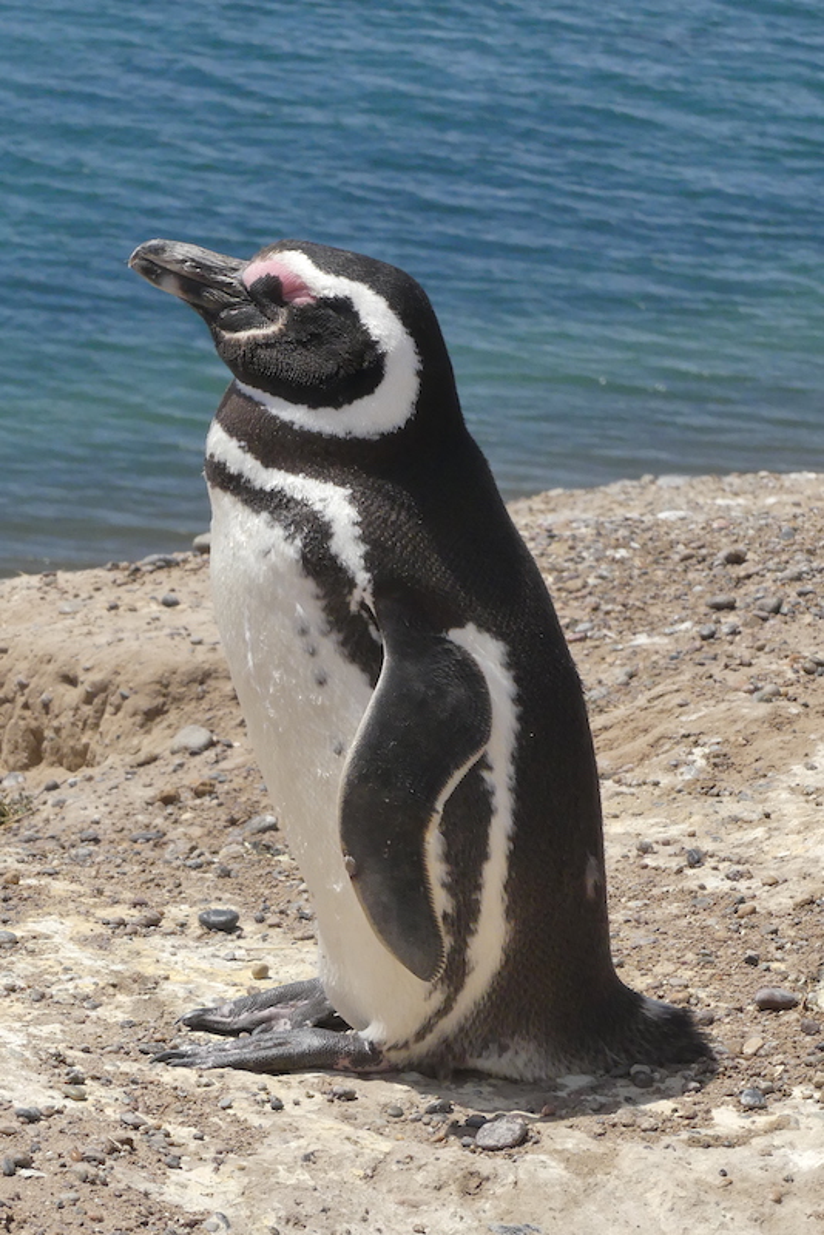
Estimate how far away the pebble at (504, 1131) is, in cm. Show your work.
Opposite edges: (474, 1138), (529, 1130)
True size: about 11.1 cm
Size in the image = sqrt((529 - 474)^2 + (1138 - 1130)^2) = 56 px
Focal length: about 3340 px
Depth = focal length * true size / size in the image = 3340 * 11.1 / 56 = 662.0 cm
